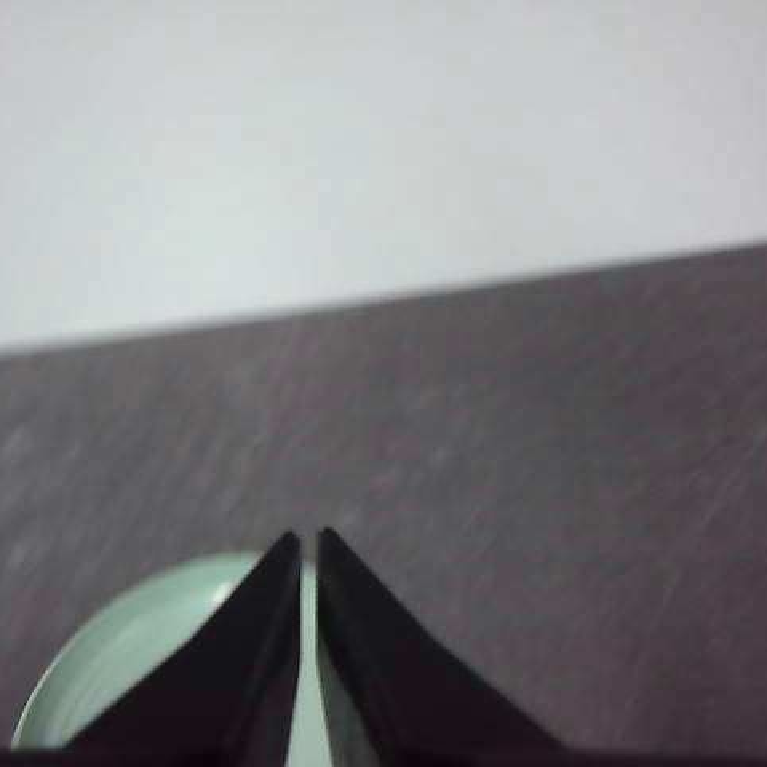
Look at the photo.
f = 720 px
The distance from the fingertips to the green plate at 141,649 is thirty-six centimetres.
